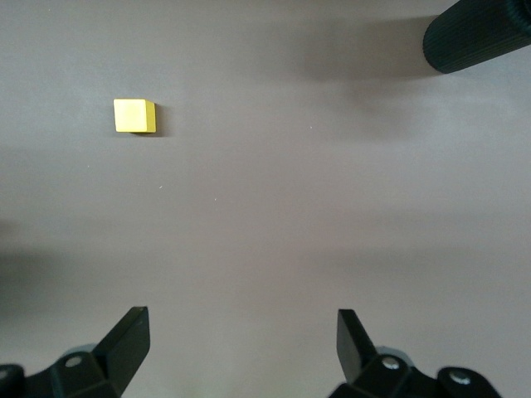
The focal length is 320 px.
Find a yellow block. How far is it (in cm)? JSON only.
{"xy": [133, 112], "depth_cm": 49.2}
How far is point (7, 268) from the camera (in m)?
0.59
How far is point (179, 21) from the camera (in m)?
0.52
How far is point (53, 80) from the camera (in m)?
0.53
